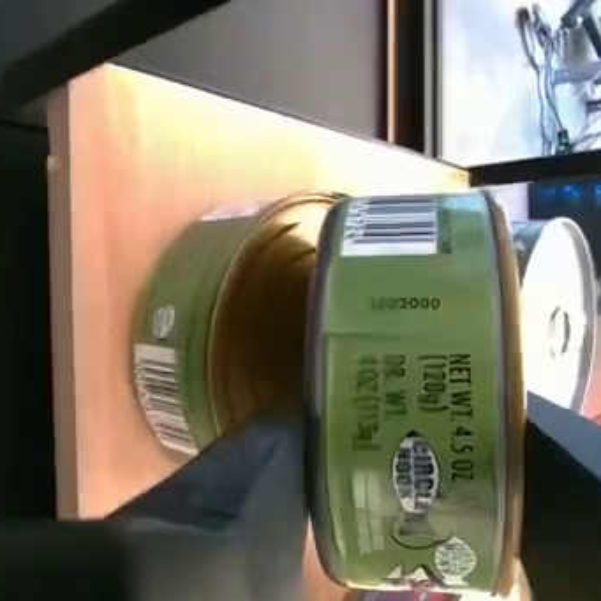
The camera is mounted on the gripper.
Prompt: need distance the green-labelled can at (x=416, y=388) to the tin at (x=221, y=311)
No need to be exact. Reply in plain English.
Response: Close to 59 millimetres.

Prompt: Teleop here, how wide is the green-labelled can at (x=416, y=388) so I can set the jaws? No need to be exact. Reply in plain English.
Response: About 31 millimetres across.

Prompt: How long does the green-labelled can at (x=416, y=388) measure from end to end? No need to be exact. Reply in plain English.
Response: It's 65 millimetres long.

